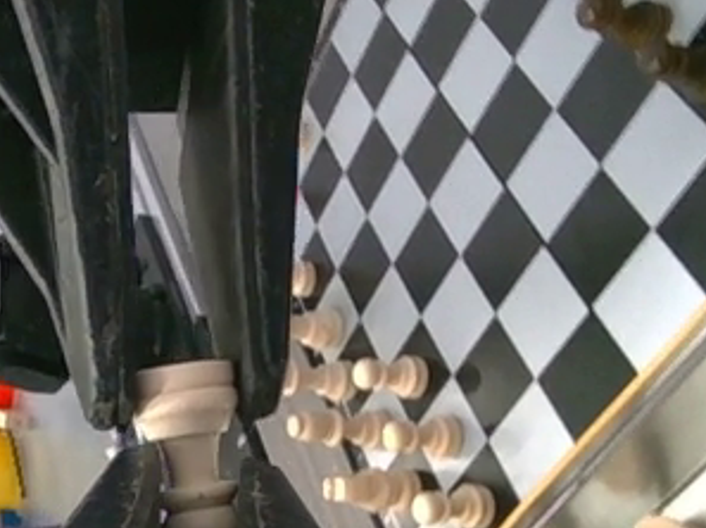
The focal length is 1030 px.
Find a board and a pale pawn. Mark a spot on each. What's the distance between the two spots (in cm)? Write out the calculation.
Board: at (531, 208), depth: about 35.2 cm
Pale pawn: at (462, 510), depth: about 35.9 cm
Difference in the image plane: about 10.7 cm
Depth difference = 35.9 - 35.2 = 0.7 cm
Distance = sqrt(difference in the image plane^2 + depth difference^2) = sqrt(10.7^2 + 0.7^2) = 10.7 cm
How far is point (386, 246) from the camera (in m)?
0.432
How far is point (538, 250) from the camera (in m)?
0.347
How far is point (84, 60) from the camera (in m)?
0.140
